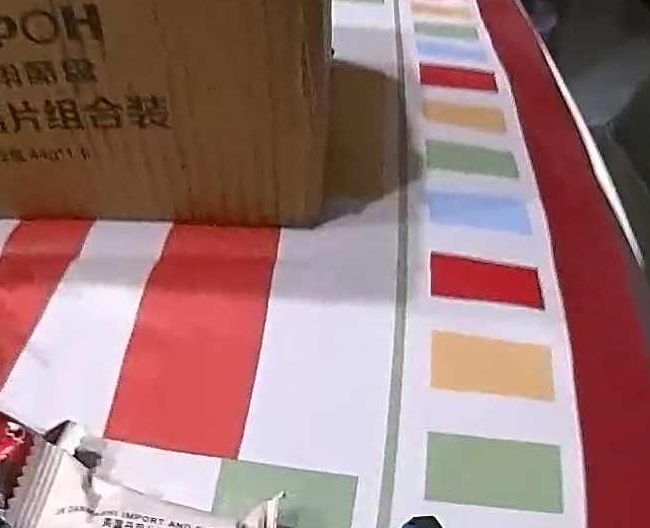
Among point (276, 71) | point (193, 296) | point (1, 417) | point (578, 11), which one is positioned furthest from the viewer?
point (578, 11)

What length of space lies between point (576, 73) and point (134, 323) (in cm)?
216.3

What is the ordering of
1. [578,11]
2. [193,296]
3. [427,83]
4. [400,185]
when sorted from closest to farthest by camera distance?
[193,296], [400,185], [427,83], [578,11]

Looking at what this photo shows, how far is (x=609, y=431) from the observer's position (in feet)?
0.567

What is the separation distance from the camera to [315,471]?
16.1cm

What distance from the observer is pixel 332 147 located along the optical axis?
269mm

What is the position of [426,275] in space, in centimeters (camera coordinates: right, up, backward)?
(3.6, -0.3, -21.5)

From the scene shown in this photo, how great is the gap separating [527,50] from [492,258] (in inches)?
7.93

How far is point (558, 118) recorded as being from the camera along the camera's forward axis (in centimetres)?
30.0

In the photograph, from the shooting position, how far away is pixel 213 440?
167 millimetres

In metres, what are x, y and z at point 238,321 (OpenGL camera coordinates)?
(-0.028, -0.019, -0.198)

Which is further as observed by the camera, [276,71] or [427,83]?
[427,83]

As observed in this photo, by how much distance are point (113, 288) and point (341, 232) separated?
0.085m

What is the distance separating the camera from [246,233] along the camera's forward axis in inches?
8.94

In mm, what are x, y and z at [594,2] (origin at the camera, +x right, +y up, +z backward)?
(1358, 1298, -2636)

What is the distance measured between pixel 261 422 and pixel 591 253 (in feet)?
0.478

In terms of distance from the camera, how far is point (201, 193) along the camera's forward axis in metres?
0.217

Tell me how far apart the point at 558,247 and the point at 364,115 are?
11.2cm

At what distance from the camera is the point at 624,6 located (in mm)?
2664

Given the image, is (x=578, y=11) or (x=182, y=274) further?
(x=578, y=11)

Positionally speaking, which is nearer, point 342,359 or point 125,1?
point 125,1

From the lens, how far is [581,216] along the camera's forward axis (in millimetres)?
243

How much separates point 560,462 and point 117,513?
0.124m
